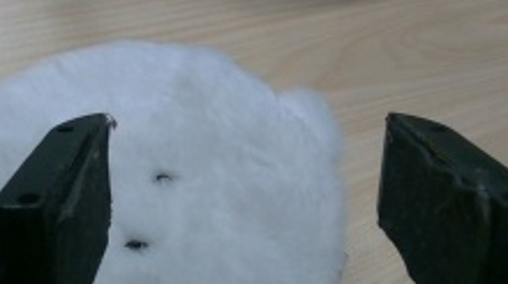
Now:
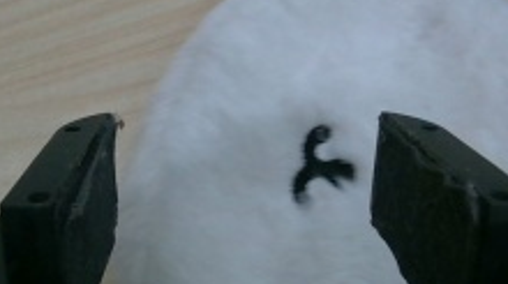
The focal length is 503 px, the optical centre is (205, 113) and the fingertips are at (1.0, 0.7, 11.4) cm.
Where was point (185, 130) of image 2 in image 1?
out of view
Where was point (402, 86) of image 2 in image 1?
[154, 129]
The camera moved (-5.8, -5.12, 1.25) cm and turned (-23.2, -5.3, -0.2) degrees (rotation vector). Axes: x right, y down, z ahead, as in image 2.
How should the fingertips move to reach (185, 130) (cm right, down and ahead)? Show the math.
Same point in image 1: out of view, so can't triangulate
Depth ≈ 15.7 cm
Right of the camera = (x - centre x) · depth / focal length = (185 - 205) · 15.7 / 503 = -0.6 cm
Down from the camera = (y - centre y) · depth / focal length = (130 - 113) · 15.7 / 503 = 0.5 cm
Offset = (right, down, depth) - fingertips = (-0.6, 0.5, 15.7) - (1.0, 0.7, 11.4) = (-1.6, -0.2, 4.3) cm
If I closed now, would that point be between the fingertips? no
